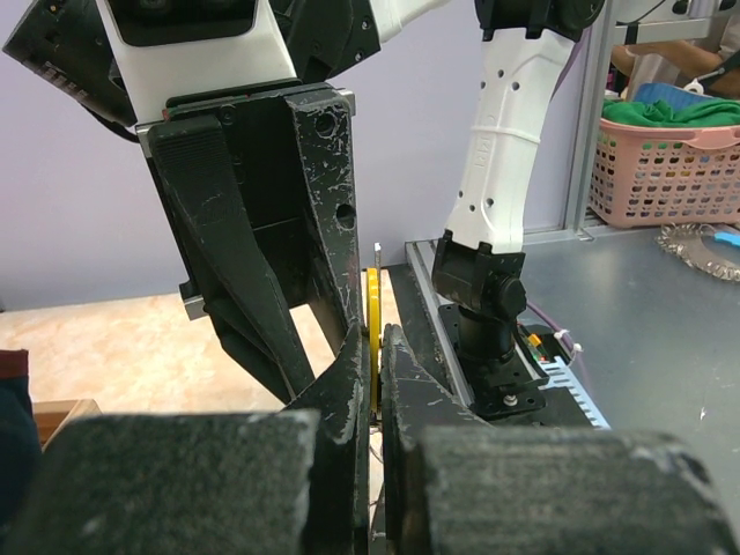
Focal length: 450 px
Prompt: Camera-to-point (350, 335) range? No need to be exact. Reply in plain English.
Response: Seen from the camera, point (350, 335) lies at a depth of 13 cm.

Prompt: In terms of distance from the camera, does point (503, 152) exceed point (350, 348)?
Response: yes

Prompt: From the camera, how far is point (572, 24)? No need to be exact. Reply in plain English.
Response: As far as I can tell, point (572, 24) is 35 cm from the camera.

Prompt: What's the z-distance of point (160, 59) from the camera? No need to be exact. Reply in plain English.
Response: The z-distance from the camera to point (160, 59) is 14 cm.

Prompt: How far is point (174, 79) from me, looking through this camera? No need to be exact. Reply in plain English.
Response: The range from the camera to point (174, 79) is 15 cm.

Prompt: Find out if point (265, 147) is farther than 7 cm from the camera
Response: yes

